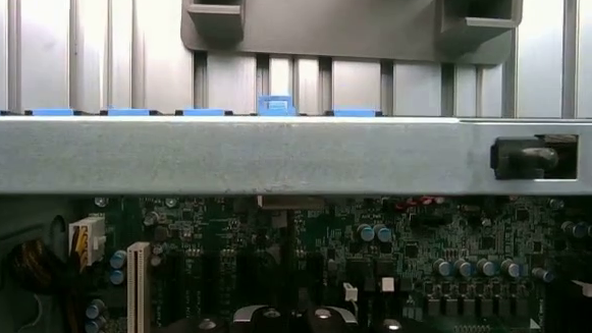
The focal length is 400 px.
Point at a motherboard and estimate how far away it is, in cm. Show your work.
Position in the image: (464, 265)
Endpoints: (91, 278), (553, 274)
Size in the image = sqrt((553 - 91)^2 + (278 - 274)^2) = 462 px
True size: about 27.4 cm
Depth = focal length * true size / size in the image = 400 * 27.4 / 462 = 23.7 cm
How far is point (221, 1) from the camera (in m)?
0.241
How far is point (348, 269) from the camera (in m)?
0.237
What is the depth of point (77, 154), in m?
0.086
